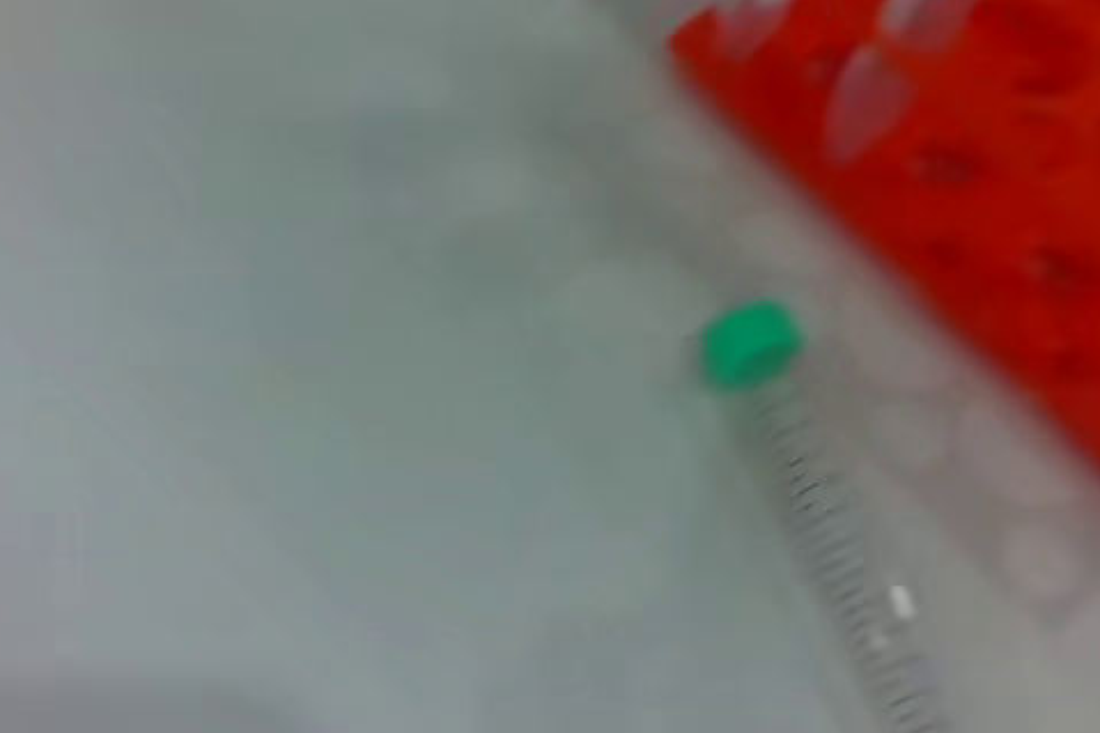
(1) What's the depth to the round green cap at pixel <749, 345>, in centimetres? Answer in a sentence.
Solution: The round green cap at pixel <749, 345> sits 29.2 centimetres from the camera.
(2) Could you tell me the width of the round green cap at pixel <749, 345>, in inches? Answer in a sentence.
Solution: The round green cap at pixel <749, 345> is roughly 0.8 inches across.
